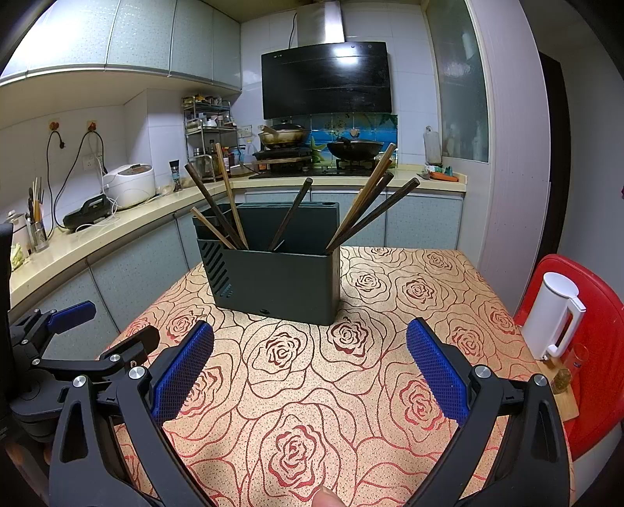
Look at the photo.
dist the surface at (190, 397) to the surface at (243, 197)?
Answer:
114.7 centimetres
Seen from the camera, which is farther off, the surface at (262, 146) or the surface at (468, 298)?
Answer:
the surface at (262, 146)
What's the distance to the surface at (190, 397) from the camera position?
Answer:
22.1 centimetres
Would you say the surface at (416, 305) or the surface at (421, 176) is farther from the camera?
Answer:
the surface at (421, 176)
